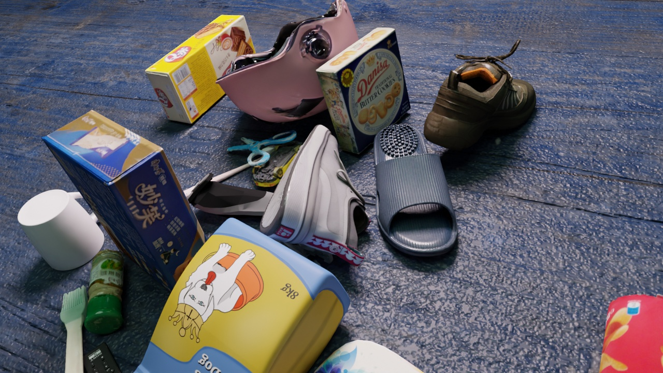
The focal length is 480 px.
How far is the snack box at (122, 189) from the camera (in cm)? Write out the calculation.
Edges: (63, 126), (173, 287)
Physical size across the line of sight ≈ 24.0 cm
Apparent size = √((173 − 63)² + (287 − 126)²) = 195 px
Distance from the camera = focal length × physical size / apparent size = 480 × 24.0 / 195 = 59.1 cm
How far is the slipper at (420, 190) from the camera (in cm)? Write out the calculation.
Edges: (401, 124), (423, 257)
Physical size across the line of sight ≈ 18.4 cm
Apparent size = √((423 − 401)² + (257 − 124)²) = 135 px
Distance from the camera = focal length × physical size / apparent size = 480 × 18.4 / 135 = 65.4 cm
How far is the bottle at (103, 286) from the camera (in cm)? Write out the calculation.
Edges: (104, 249), (103, 334)
Physical size across the line of sight ≈ 10.8 cm
Apparent size = √((104 − 103)² + (334 − 249)²) = 85 px
Distance from the camera = focal length × physical size / apparent size = 480 × 10.8 / 85 = 61.0 cm
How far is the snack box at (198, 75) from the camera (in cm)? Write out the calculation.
Edges: (159, 102), (251, 36)
Physical size across the line of sight ≈ 22.0 cm
Apparent size = √((251 − 159)² + (102 − 36)²) = 113 px
Distance from the camera = focal length × physical size / apparent size = 480 × 22.0 / 113 = 93.5 cm
